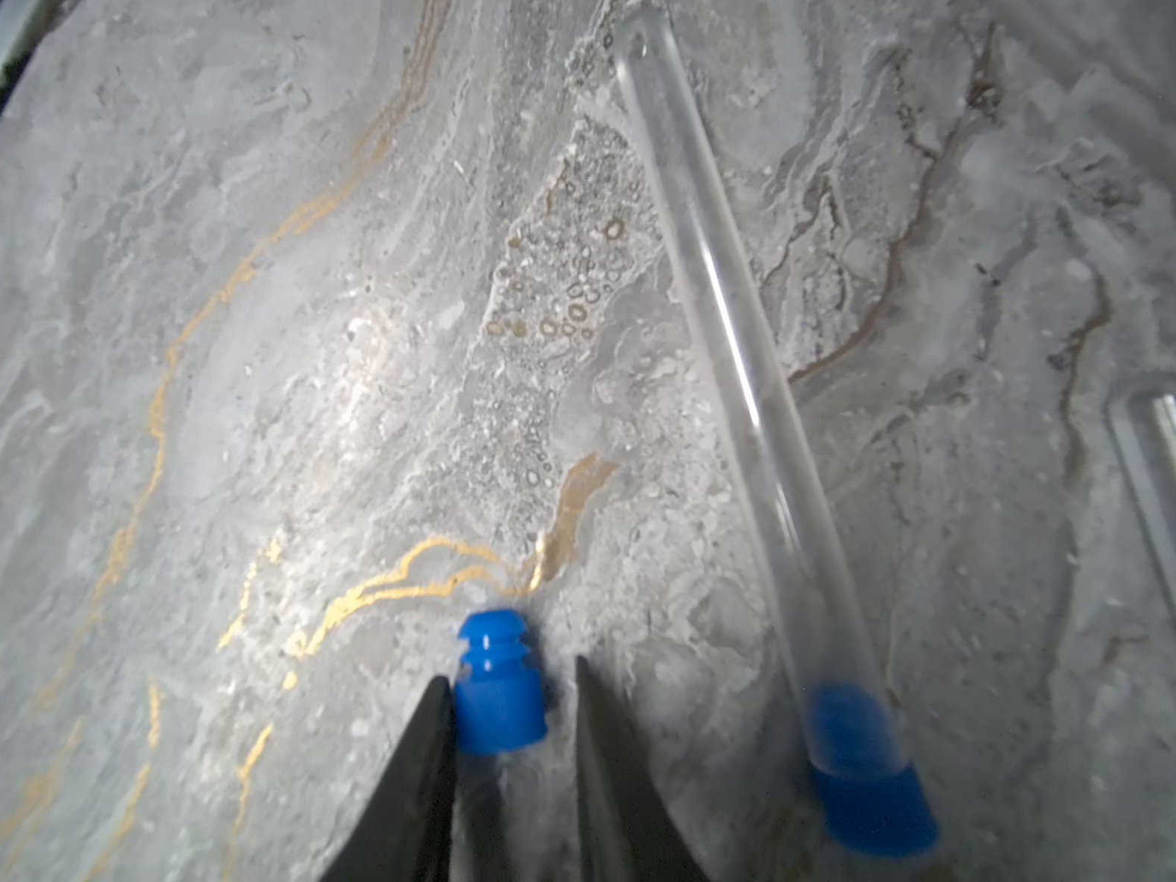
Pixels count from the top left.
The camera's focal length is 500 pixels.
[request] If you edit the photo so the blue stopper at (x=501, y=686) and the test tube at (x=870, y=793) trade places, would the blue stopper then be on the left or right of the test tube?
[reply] Right.
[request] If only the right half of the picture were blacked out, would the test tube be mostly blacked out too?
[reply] Yes.
